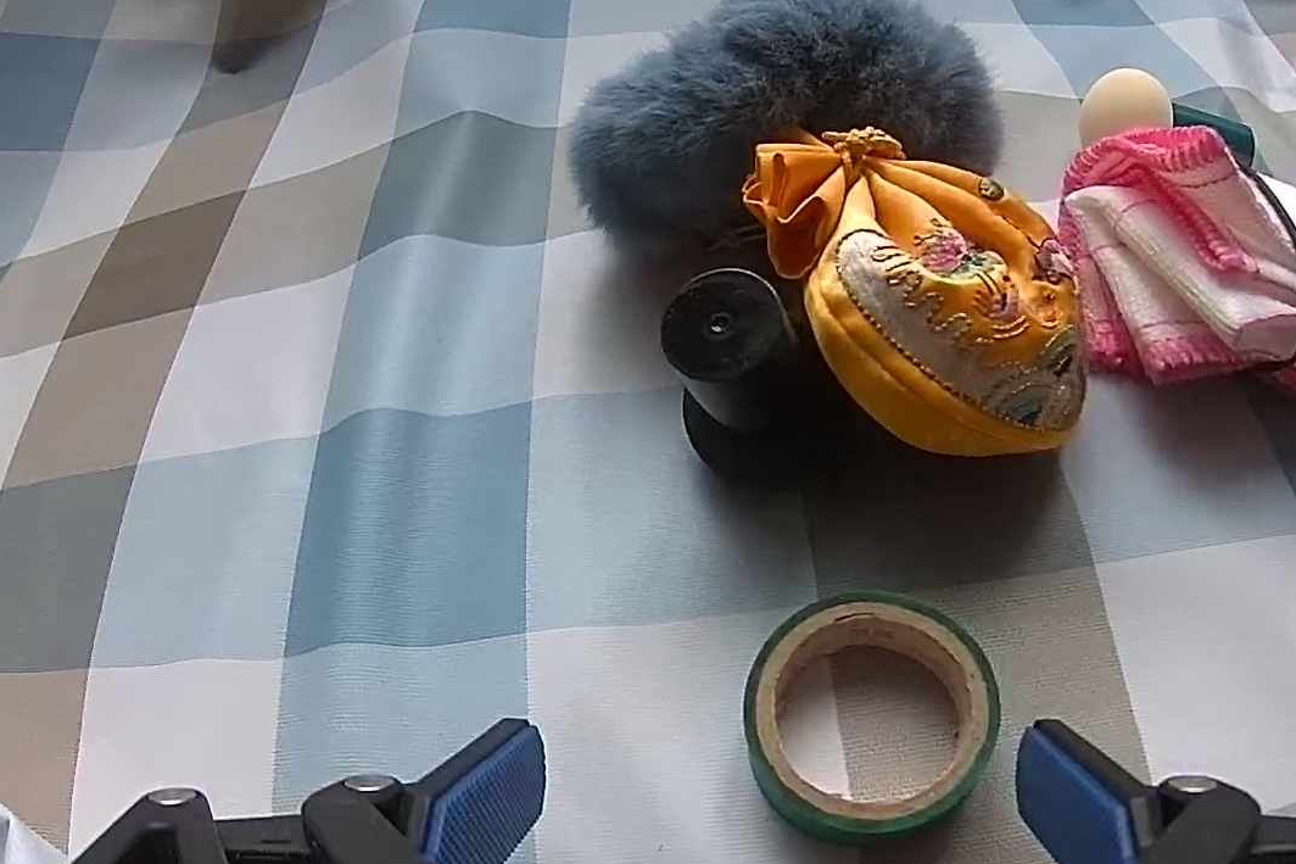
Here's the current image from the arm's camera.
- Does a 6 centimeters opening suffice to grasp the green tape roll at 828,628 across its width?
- yes
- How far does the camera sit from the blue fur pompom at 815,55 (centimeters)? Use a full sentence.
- Along the camera's viewing axis, the blue fur pompom at 815,55 is 18.7 centimeters out.
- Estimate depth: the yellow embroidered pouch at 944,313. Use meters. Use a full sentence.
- The yellow embroidered pouch at 944,313 has a depth from the camera of 0.165 meters.
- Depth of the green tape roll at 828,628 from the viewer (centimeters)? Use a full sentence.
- The green tape roll at 828,628 sits 17.5 centimeters from the camera.
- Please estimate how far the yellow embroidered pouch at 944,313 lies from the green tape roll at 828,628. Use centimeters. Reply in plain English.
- Straight-line distance, the yellow embroidered pouch at 944,313 to the green tape roll at 828,628: 6.4 centimeters.
